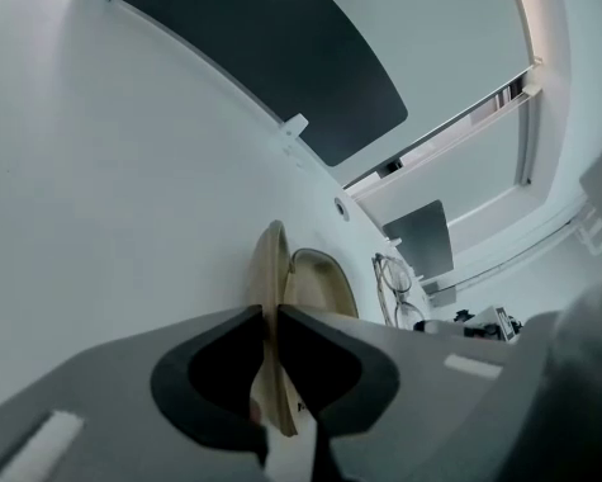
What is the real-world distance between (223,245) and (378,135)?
434 millimetres

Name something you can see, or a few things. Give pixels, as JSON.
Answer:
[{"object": "case", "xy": [273, 273]}, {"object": "glasses", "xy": [394, 289]}]

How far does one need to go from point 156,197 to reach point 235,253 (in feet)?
0.29

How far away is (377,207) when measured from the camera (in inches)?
37.93

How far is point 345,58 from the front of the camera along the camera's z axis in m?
0.27

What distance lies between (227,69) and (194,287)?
1.306 feet

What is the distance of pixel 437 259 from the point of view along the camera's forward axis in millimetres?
945

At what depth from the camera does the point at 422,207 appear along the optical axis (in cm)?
62.4

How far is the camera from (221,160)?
20.6cm

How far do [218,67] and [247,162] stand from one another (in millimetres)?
243

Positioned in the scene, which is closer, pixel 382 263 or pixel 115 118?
pixel 115 118

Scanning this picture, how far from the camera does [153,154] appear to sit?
0.14 metres

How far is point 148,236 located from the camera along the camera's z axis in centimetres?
11.8

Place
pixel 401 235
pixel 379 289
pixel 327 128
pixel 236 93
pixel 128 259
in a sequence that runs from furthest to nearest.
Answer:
pixel 401 235 > pixel 379 289 > pixel 327 128 > pixel 236 93 > pixel 128 259

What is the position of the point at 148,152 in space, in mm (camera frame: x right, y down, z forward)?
(-139, -79, 131)

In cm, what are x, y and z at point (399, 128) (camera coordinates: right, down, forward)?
(35.5, -37.4, 57.1)

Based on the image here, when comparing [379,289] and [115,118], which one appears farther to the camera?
[379,289]

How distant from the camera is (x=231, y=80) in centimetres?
28.7
